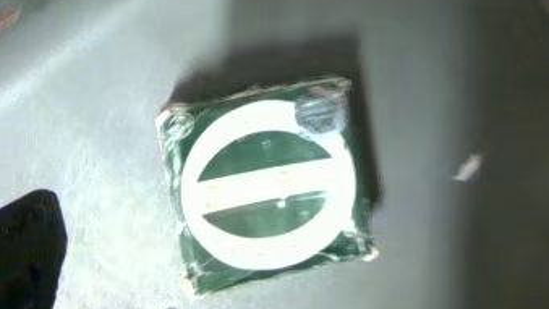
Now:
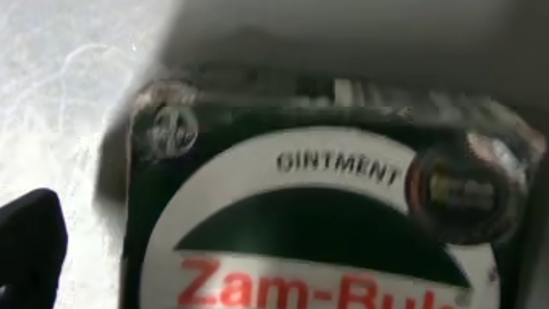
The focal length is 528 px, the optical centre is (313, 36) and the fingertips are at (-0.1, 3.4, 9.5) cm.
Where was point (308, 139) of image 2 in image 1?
[243, 111]
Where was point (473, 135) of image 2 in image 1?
[314, 87]
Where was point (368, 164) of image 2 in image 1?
[273, 114]
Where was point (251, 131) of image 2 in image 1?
[216, 115]
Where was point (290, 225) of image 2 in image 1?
[247, 155]
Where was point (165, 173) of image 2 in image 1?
[181, 147]
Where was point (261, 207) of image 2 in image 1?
[231, 150]
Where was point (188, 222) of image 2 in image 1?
[200, 167]
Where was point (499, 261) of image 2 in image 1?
[345, 138]
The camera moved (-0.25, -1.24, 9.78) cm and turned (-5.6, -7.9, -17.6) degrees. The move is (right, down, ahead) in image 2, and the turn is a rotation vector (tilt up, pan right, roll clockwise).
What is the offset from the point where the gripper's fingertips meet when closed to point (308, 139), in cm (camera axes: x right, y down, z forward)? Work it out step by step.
In image 1: (243, 111)
Lens distortion: small
Corrected for the turn = (243, 111) rotated by (5.6, 7.9, 17.6) degrees = (304, 46)
Parallax in y = 46 − 139 = -93 px
Pixels from centre = 46 − 36 = 10 px
Depth = (focal length × move down − pixels from centre × move ahead) / parallax = (528 × (-1.24) − 10 × 9.78) / (-93) = (-654.72 − 97.8) / (-93) = -752.52 / (-93) = 8.1 cm
Right of the camera = (x − centre x) × depth / focal length = (308 − 313) × 8.1 / 528 = -0.1 cm
Down from the camera = (y − centre y) × depth / focal length = (139 − 36) × 8.1 / 528 = 1.6 cm
From the fingertips = (right, down, depth) − fingertips = (-0.1, 1.6, 8.1) − (-0.1, 3.4, 9.5) = (0.0, -1.8, -1.4) cm
Between the fingers? no
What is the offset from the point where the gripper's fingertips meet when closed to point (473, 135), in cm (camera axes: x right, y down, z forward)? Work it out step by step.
In image 1: (314, 87)
Lens distortion: small
Corrected for the turn = (314, 87) rotated by (5.6, 7.9, 17.6) degrees = (378, 45)
Parallax in x = 378 − 473 = -95 px
Pixels from centre = 378 − 313 = 65 px
Depth = (focal length × move right − pixels from centre × move ahead) / parallax = (528 × (-0.25) − 65 × 9.78) / (-95) = (-132 − 635.7) / (-95) = -767.7 / (-95) = 8.1 cm
Right of the camera = (x − centre x) × depth / focal length = (473 − 313) × 8.1 / 528 = 2.5 cm
Down from the camera = (y − centre y) × depth / focal length = (135 − 36) × 8.1 / 528 = 1.5 cm
From the fingertips = (right, down, depth) − fingertips = (2.5, 1.5, 8.1) − (-0.1, 3.4, 9.5) = (2.6, -1.9, -1.4) cm
Between the fingers? no
